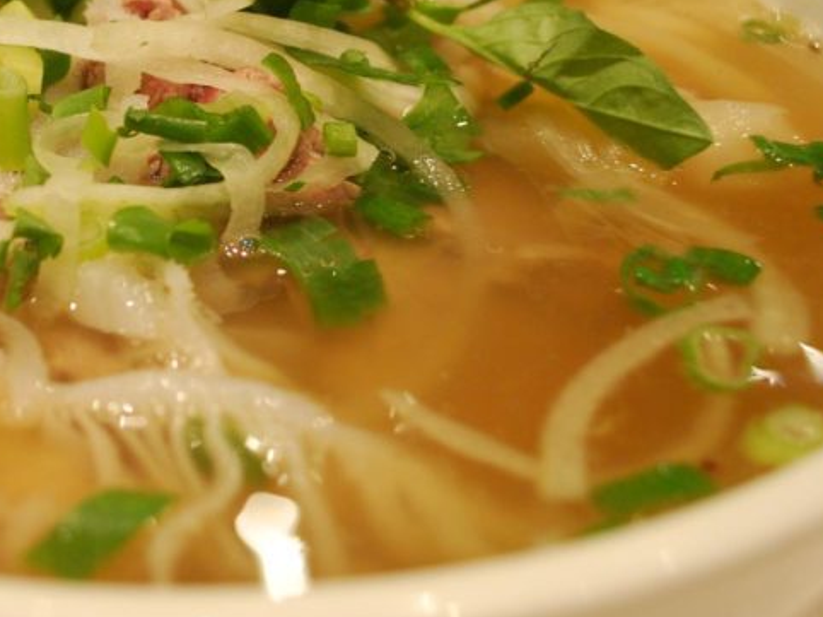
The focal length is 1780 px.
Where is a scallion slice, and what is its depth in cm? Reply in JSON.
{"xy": [202, 123], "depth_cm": 20.5}
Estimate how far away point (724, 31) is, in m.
0.26
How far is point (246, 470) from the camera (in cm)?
17.9
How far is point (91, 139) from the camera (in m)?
0.20
